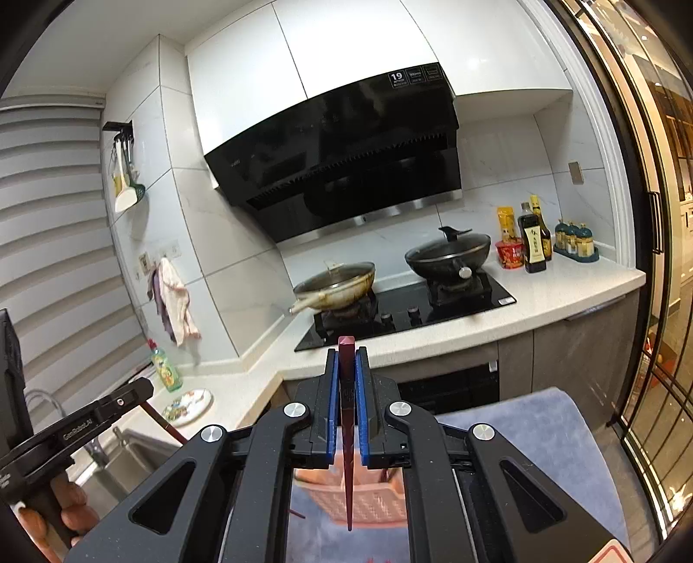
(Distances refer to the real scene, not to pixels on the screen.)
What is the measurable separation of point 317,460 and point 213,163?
1.055 metres

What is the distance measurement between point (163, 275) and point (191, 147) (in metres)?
0.489

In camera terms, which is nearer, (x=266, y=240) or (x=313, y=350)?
(x=313, y=350)

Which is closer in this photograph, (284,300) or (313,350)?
(313,350)

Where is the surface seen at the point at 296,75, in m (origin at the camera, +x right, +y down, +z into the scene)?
(-0.176, -0.736, 0.685)

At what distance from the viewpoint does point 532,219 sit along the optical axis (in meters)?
0.791

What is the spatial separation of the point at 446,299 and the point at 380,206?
480 mm

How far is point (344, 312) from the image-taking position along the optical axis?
1025 mm

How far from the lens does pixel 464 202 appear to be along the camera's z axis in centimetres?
108.6

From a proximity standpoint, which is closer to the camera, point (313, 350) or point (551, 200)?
point (313, 350)

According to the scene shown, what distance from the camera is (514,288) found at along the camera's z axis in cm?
79.9

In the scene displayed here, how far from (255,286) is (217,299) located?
0.249 metres

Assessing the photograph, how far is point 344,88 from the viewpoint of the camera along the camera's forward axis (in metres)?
0.664

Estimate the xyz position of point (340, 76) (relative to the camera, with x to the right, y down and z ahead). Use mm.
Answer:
(-26, -692, 663)

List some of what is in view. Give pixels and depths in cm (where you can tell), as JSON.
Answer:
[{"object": "basket", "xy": [372, 502], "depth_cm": 27.2}, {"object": "dark red chopstick", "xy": [347, 459]}, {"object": "desk", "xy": [563, 433]}]

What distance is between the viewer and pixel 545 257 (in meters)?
0.890

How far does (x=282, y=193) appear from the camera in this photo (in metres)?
1.014

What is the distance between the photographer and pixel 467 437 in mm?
64
